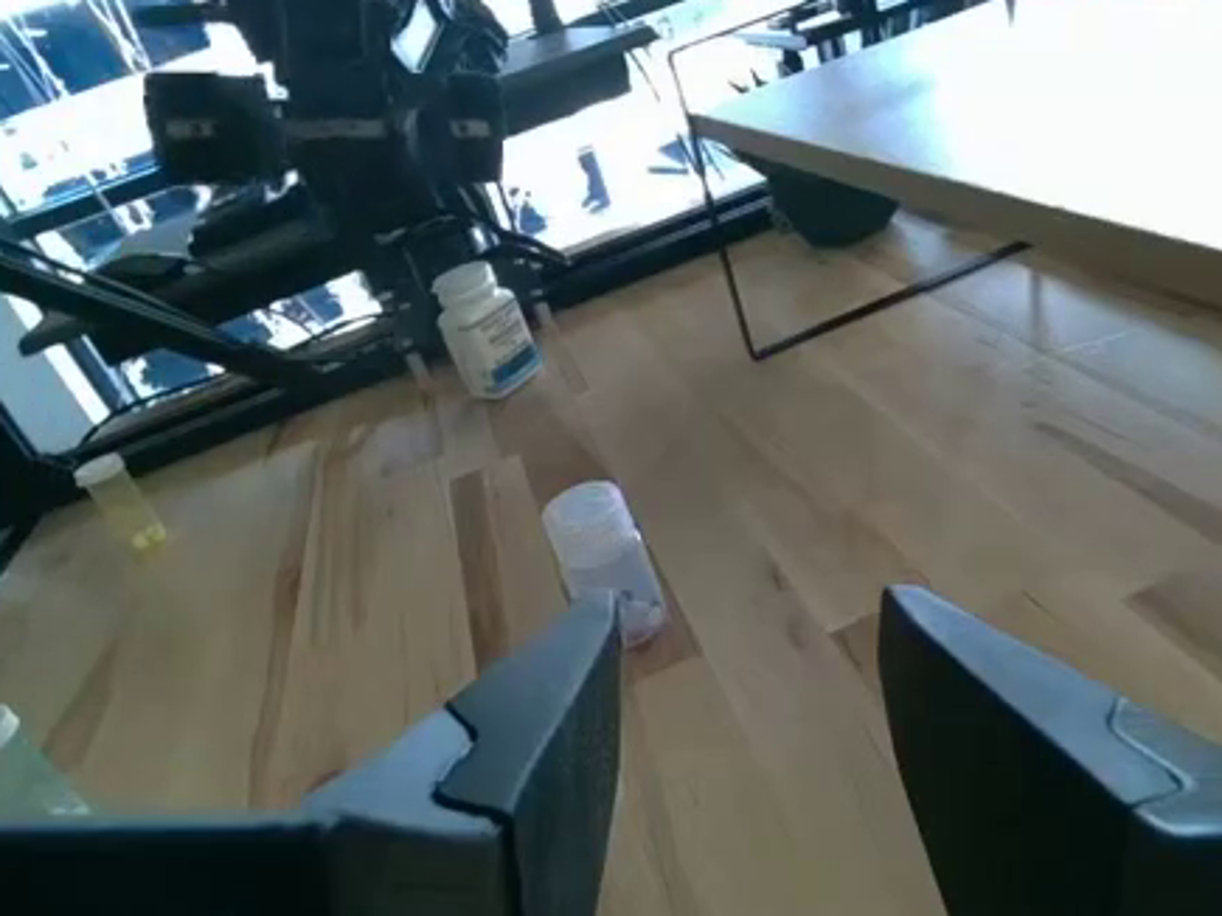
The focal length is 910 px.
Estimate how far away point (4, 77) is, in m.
2.727
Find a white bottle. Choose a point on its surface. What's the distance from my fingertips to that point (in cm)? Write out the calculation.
Where the fingertips would meet: pixel (766, 620), depth ≈ 10.9 cm
White bottle: pixel (481, 324), depth ≈ 59.1 cm
Ahead = object depth - fingertip depth = 59.1 - 10.9 = 48.2 cm
Right of the fingertips ≈ -13.8 cm
Down from the fingertips ≈ -10.9 cm
Total distance = sqrt(ahead^2 + right^2 + down^2) = sqrt(48.2^2 + (-13.8)^2 + (-10.9)^2) = 51.3 cm
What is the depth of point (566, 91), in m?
1.071
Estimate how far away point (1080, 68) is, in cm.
33.1
